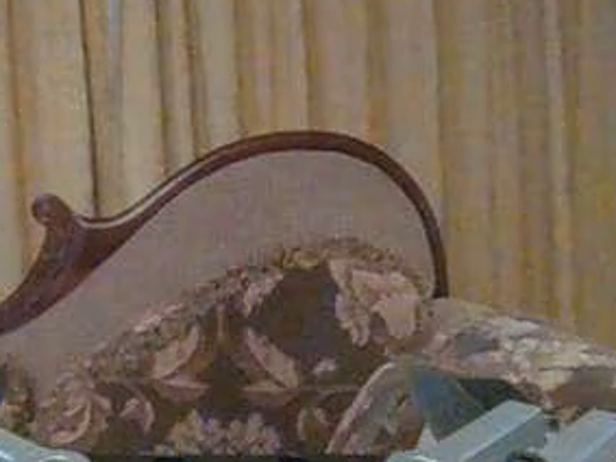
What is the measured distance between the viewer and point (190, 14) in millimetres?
2204

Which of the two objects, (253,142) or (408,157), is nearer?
(253,142)

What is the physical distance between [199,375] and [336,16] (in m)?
1.210

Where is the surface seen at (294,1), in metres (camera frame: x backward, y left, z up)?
(-2.270, 0.037, 0.614)

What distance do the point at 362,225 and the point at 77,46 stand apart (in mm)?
916

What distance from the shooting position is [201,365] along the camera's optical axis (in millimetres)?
1450

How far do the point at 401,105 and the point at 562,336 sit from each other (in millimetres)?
1088

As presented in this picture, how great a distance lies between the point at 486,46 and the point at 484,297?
0.676 metres

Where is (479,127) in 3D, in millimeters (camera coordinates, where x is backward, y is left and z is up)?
(-2386, -454, 282)

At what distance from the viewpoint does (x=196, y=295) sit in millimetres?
1495

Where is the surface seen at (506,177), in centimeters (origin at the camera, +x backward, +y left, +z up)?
(-241.6, -52.6, 14.8)

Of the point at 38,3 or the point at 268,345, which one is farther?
the point at 38,3

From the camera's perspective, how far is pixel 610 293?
8.101ft

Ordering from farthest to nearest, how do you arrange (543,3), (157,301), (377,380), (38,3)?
(543,3) > (38,3) > (157,301) > (377,380)

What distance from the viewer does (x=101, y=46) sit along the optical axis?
214.5 centimetres

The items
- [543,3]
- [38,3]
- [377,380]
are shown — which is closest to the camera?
[377,380]

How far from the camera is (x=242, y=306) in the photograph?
1.478m

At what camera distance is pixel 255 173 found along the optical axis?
1724mm

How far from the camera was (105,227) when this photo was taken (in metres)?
1.695

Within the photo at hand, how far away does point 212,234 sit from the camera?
1.667 m

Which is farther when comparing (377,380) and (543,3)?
(543,3)

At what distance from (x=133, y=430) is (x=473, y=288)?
1255mm

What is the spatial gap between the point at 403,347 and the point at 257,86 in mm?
1000
